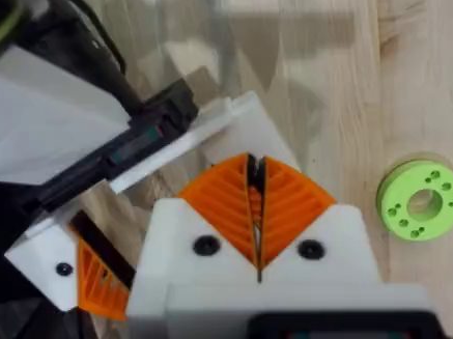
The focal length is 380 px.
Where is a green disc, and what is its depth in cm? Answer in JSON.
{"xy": [421, 197], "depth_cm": 41.0}
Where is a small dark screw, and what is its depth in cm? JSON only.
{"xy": [206, 244], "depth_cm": 12.5}
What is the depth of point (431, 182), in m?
0.386
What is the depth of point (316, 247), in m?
0.122
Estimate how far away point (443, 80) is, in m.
0.375
